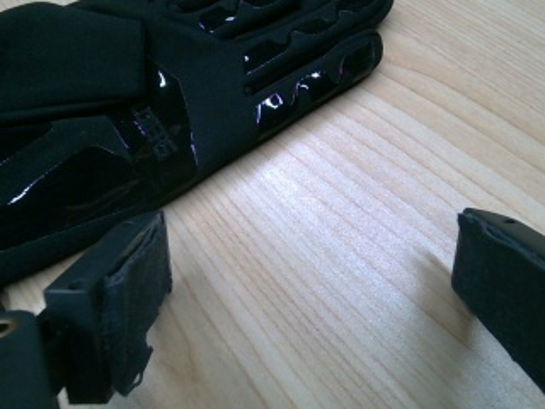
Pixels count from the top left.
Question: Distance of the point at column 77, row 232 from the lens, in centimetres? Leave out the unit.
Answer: 11

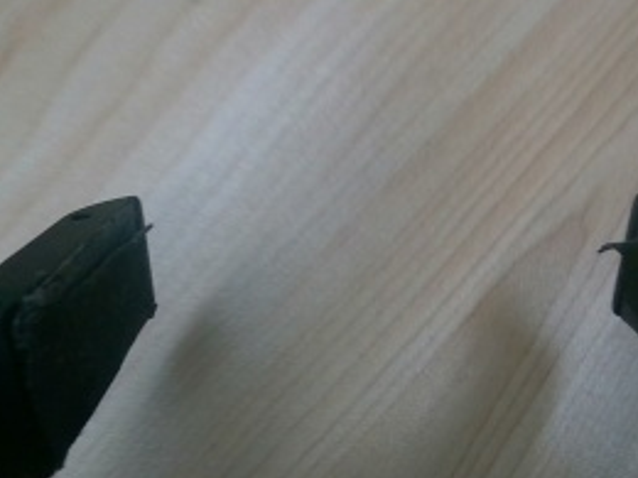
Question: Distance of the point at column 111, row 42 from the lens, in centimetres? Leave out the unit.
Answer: 14

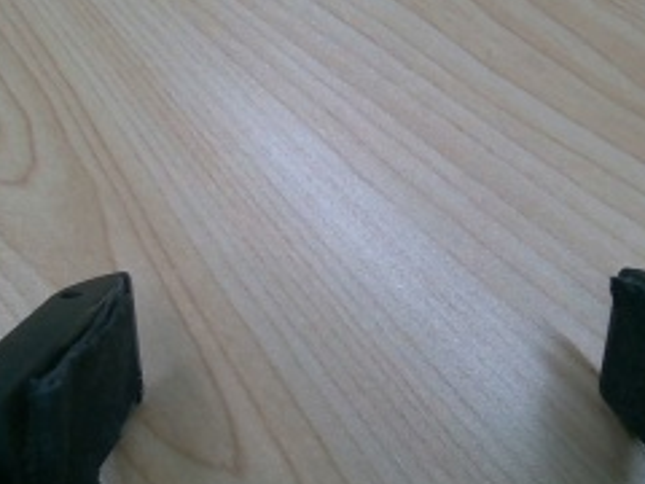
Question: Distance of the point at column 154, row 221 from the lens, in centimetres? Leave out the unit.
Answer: 12

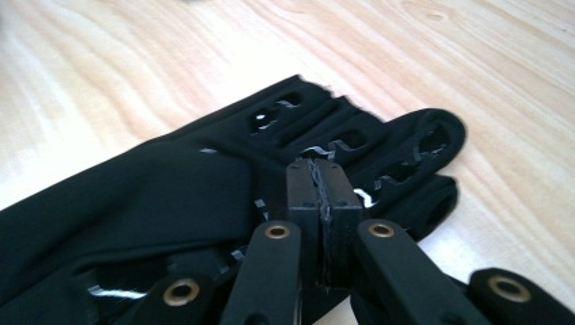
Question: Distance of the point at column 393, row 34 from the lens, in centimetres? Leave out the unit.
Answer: 18

